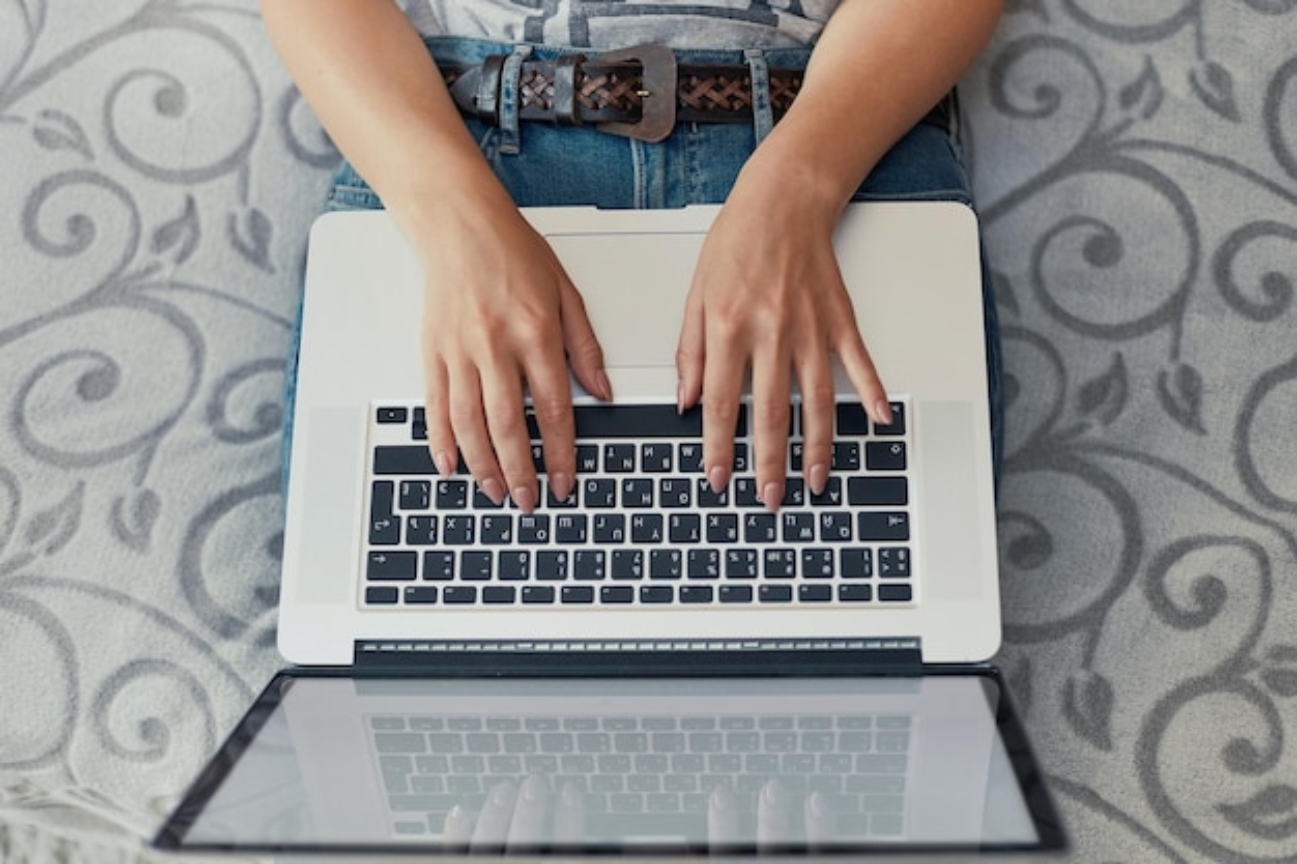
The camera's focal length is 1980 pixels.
Q1. How much does the belt loop at 510,100 measure along its longest side (cm)?
A1. 6

Q2. real length of the laptop keyboard at 643,521 (cm)?
A2. 27

Q3. Grasp planning: width of the belt loop at 510,100 (cm)?
A3. 1

Q4. Estimate the actual length of the laptop screen at 622,765. Give it in cm.
A4. 38

